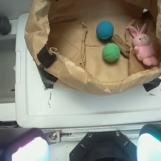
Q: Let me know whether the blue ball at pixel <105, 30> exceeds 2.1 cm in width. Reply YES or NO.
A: YES.
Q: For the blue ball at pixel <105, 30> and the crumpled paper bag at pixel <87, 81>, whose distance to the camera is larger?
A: blue ball
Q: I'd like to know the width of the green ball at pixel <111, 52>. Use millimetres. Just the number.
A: 40
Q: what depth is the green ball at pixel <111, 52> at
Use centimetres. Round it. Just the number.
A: 27
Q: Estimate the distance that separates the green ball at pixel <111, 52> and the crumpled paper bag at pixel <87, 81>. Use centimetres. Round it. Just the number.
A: 14
